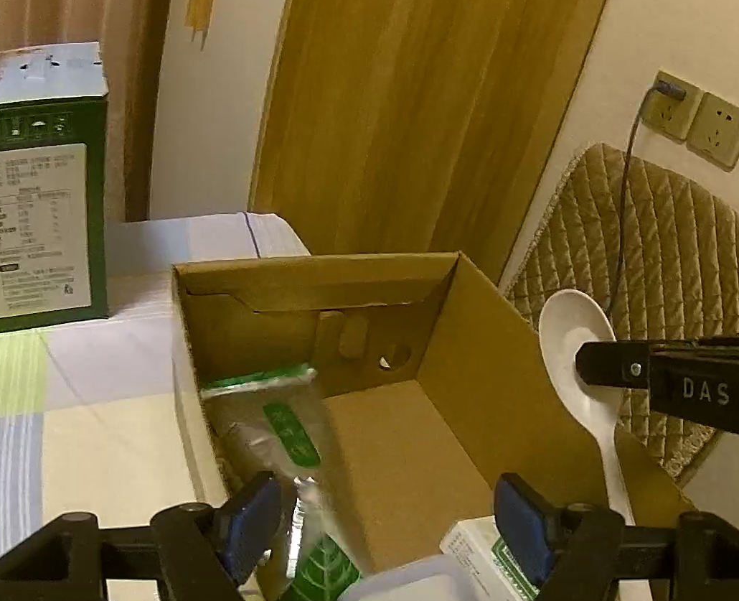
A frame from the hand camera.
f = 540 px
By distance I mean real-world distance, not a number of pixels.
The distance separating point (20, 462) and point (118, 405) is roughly 90 mm.
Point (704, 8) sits 568 mm from the camera.
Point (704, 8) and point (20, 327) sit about 906 mm from each other.
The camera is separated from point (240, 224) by 627 mm.
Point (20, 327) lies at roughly 395 mm from the camera.
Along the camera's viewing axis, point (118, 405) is 365 mm out.
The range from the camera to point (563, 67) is 752 mm.
